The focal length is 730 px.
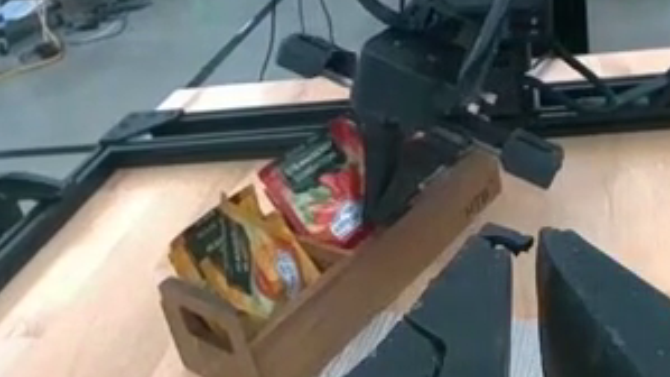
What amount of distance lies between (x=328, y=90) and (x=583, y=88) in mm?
283

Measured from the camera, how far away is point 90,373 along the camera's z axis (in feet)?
1.530

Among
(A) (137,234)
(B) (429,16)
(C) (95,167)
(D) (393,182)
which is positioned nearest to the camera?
(B) (429,16)

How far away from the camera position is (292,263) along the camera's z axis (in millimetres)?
423

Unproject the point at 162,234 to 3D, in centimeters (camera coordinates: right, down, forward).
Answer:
(-13.0, 3.4, 59.0)

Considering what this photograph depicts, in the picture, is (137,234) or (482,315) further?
(137,234)

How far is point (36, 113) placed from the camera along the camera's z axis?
11.473ft

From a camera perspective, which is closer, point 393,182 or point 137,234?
point 393,182

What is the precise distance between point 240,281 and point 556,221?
0.743 ft

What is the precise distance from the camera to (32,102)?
11.914 feet

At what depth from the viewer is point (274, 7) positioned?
394.0 centimetres

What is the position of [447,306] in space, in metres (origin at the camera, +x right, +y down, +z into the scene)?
(0.012, 0.013, 0.078)

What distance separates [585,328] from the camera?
7.5cm

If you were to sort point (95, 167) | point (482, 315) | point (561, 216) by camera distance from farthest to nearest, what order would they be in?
point (95, 167) → point (561, 216) → point (482, 315)

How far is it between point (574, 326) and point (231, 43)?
12.429 ft

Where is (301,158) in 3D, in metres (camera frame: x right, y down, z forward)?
(-0.019, -0.020, 0.462)

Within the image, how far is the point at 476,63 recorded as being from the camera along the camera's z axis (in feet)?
1.161

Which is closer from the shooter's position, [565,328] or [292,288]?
[565,328]

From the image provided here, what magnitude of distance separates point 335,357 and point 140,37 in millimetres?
4091

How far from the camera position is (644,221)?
0.472 m

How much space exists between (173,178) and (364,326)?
0.967ft

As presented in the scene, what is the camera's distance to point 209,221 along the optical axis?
1.350ft

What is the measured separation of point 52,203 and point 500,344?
0.615 m
